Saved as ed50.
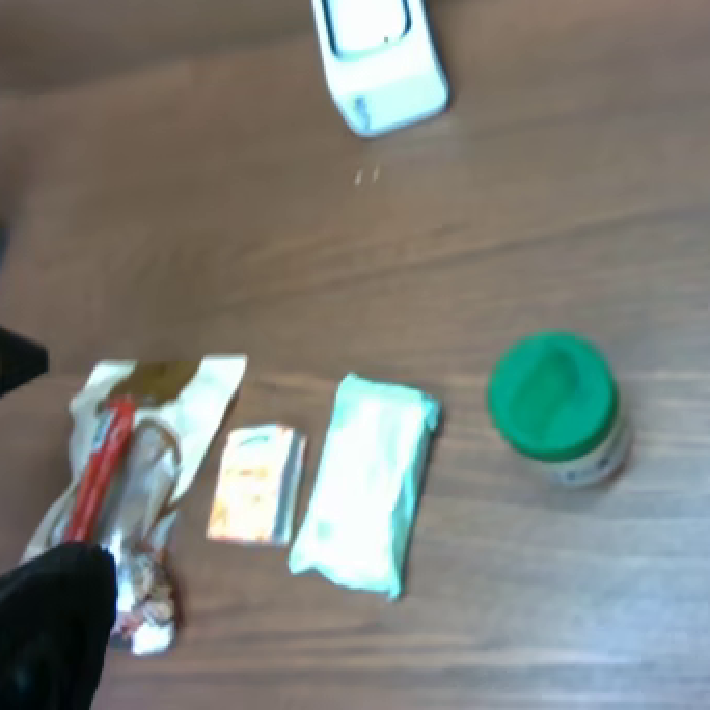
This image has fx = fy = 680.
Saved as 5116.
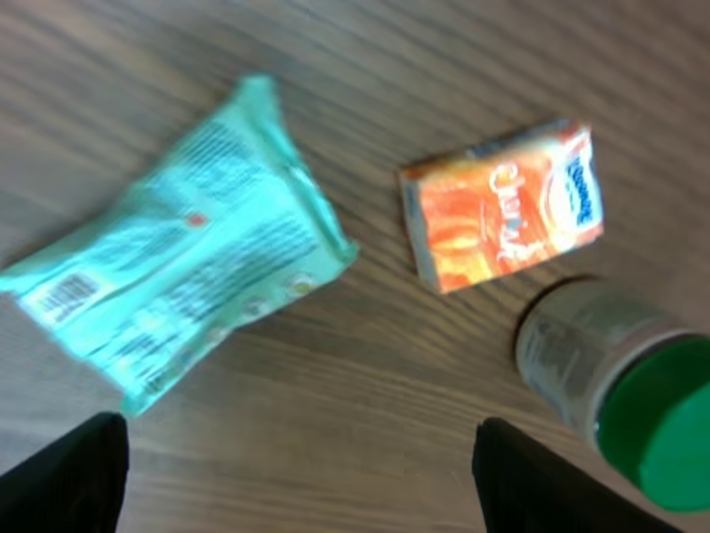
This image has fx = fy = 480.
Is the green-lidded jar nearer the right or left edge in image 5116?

right

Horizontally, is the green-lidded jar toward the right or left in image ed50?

right

